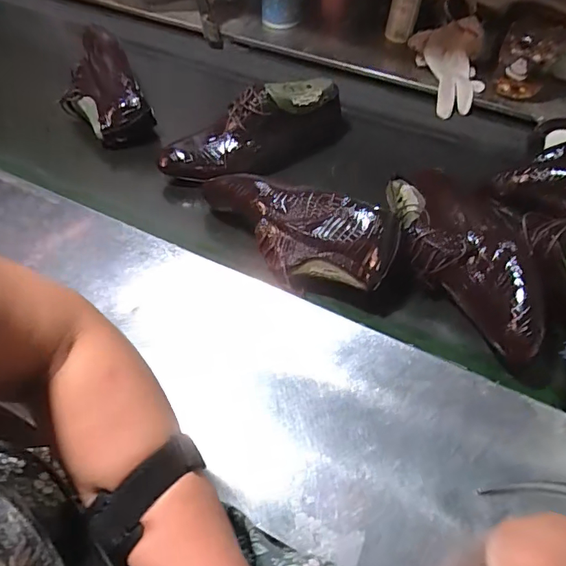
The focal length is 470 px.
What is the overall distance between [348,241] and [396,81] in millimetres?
427

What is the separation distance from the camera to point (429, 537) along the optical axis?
15.75 inches

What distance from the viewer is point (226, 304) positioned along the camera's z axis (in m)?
0.531

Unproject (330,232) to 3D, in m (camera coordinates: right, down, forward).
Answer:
(0.053, -0.057, 0.529)

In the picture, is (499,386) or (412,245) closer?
(499,386)

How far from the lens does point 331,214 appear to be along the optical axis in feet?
1.739

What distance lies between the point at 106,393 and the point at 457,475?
32.0cm

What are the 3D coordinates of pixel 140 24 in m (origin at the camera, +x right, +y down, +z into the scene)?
(-0.291, -0.529, 0.967)

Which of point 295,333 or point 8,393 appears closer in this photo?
point 8,393

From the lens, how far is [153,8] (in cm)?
91.4

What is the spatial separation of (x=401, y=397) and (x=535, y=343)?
5.56 inches

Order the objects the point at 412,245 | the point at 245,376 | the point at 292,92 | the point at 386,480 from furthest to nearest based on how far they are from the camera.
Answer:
the point at 292,92 → the point at 412,245 → the point at 245,376 → the point at 386,480

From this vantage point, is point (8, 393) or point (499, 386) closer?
point (8, 393)

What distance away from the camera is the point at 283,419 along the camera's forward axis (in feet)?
1.518

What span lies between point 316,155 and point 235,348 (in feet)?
1.218

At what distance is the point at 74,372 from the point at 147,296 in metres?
0.270

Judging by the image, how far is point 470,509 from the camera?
410 mm

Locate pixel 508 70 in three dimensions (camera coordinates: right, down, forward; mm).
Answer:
(356, -334, 745)

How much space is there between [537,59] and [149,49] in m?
0.652

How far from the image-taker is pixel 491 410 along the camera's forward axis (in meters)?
0.455

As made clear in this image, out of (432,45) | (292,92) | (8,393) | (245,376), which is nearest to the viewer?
(8,393)

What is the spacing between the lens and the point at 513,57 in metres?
0.742

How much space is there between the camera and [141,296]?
21.29 inches
